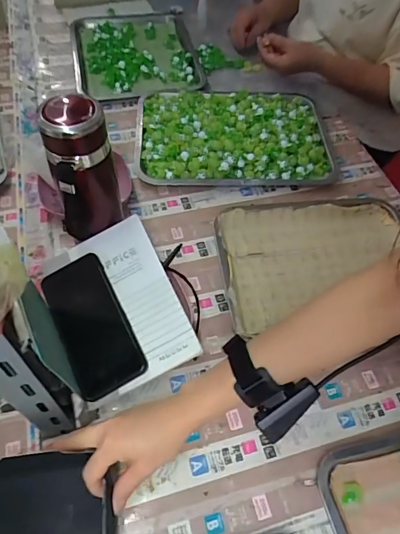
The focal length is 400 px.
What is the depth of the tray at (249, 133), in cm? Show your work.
Endpoints: (136, 138), (328, 139)
Real size ≈ 34.7 cm
Apparent size = √((328 − 136)² + (139 − 138)²) = 192 px
Distance = focal length × real size ÷ apparent size = 400 × 34.7 ÷ 192 = 72.3 cm
